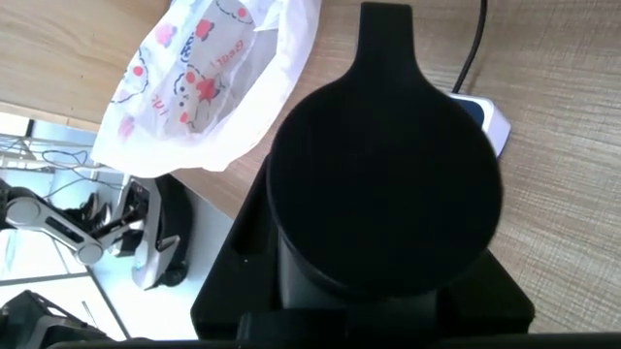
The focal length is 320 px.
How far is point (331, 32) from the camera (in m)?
0.37
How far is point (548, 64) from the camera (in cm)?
23.1
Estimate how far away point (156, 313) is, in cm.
204.4
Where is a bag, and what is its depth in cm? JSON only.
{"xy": [216, 66], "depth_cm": 49.7}
